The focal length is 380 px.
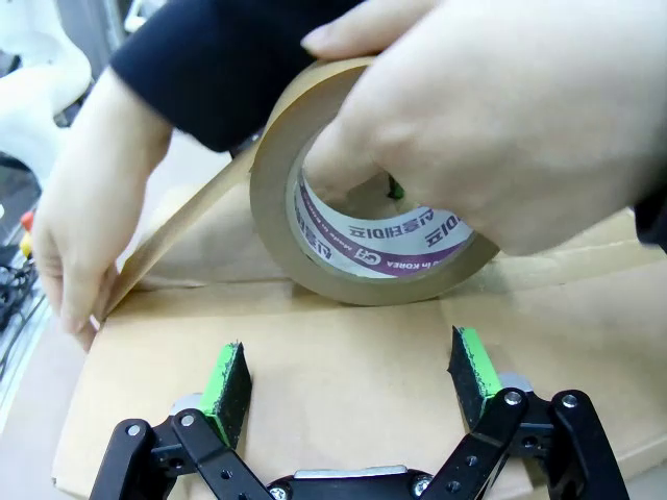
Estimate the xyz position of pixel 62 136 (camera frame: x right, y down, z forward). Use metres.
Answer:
(-0.451, -0.201, 0.492)

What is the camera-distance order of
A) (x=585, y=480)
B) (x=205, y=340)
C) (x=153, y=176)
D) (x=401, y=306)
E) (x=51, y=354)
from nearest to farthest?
(x=585, y=480) → (x=205, y=340) → (x=401, y=306) → (x=51, y=354) → (x=153, y=176)

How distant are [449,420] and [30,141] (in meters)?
0.661

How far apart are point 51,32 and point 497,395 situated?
74.0 cm

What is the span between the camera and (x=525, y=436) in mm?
87

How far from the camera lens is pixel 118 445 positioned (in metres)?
0.087

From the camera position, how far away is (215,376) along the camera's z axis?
11.8 cm

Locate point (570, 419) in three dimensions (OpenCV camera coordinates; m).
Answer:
(0.063, 0.043, 0.081)

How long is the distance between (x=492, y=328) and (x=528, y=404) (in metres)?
0.056

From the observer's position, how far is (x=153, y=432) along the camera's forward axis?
9.6 cm

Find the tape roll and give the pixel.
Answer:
(365, 261)

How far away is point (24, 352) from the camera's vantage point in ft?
1.592

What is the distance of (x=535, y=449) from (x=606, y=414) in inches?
2.34

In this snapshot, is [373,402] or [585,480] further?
[373,402]

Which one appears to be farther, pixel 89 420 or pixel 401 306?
pixel 401 306

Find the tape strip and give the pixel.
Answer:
(167, 231)

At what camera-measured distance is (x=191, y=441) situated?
0.089 metres

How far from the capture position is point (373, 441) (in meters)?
0.117

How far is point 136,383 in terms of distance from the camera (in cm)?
14.3
